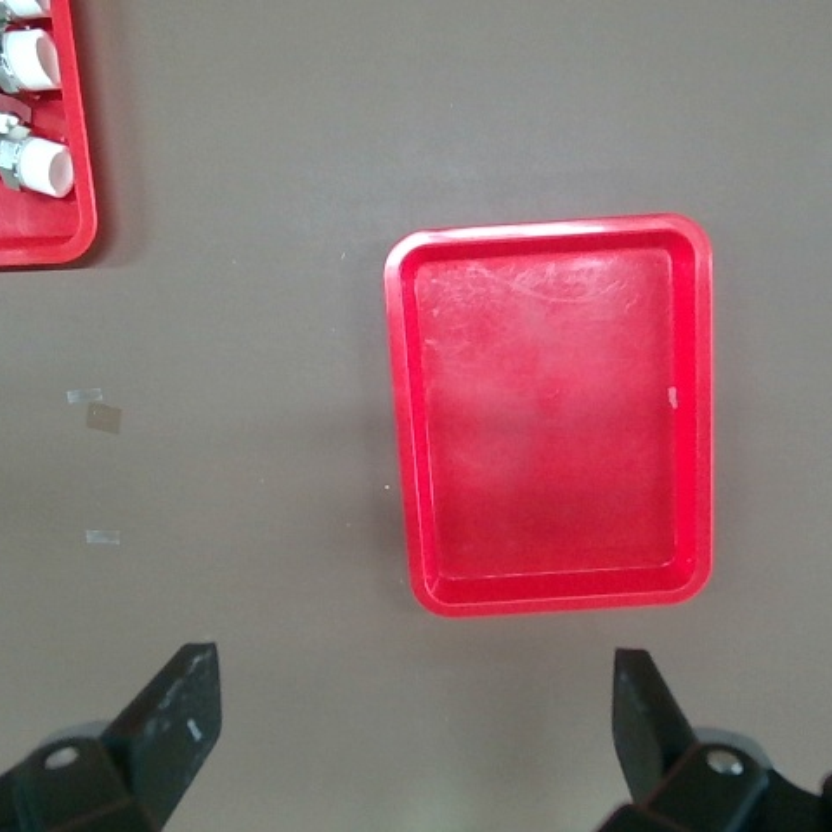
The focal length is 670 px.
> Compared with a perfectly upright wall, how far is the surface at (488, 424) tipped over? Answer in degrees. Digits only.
90
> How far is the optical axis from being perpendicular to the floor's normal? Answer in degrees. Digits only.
79
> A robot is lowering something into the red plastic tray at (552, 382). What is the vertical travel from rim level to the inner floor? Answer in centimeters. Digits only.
2.5
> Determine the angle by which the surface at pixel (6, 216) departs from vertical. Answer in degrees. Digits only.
89
